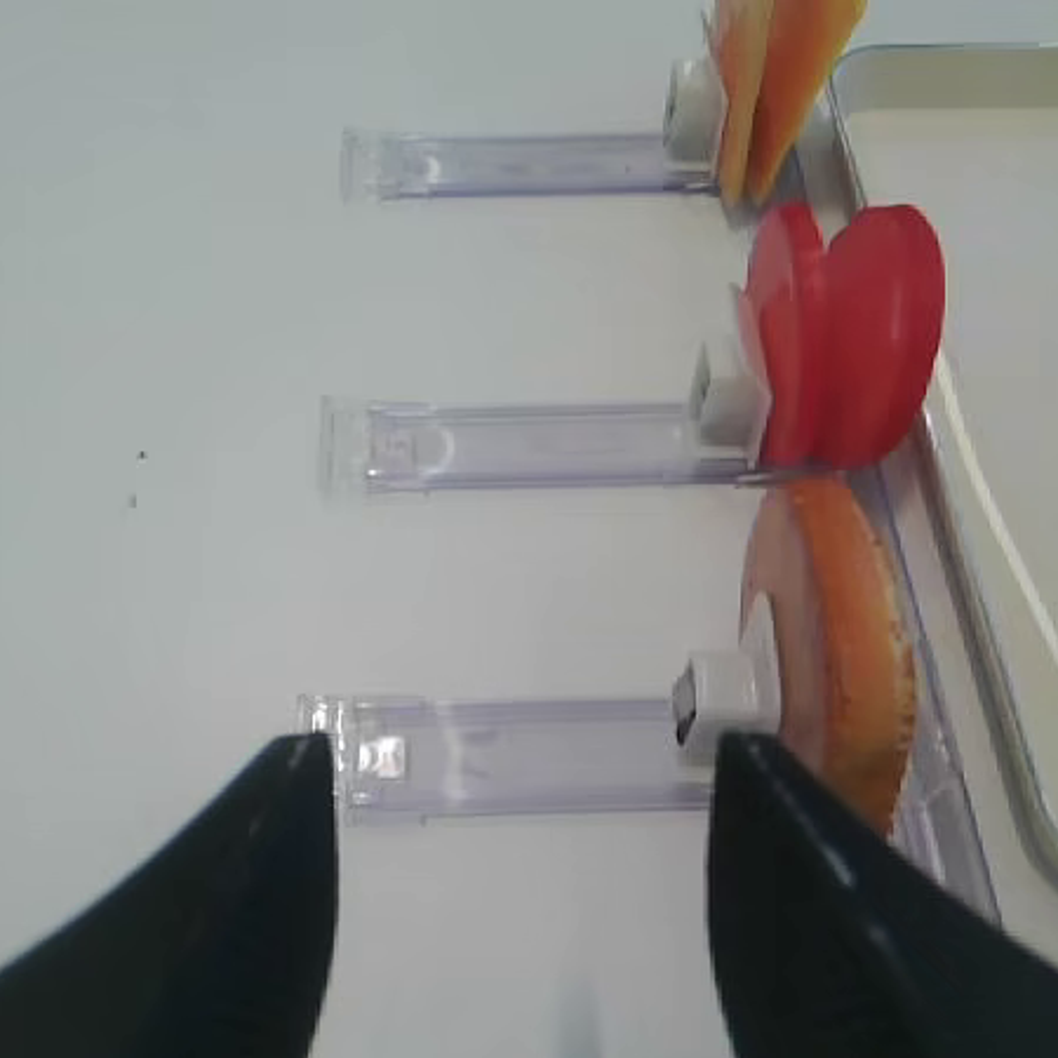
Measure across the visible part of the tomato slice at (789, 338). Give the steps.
True size ≈ 7.9 cm
Edges: (781, 206), (797, 464)
Size in pixels = √((797 - 781)² + (464 - 206)²) = 258 px
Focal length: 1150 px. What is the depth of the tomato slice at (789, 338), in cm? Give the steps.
Depth = focal length × true size / size in pixels = 1150 × 7.9 / 258 = 35.2 cm
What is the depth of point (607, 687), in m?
0.344
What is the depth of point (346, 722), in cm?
33.7
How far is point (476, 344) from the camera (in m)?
0.424
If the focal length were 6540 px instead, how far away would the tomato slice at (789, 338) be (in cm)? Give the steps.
Depth = focal length × true size / size in pixels = 6540 × 7.9 / 258 = 200.3 cm
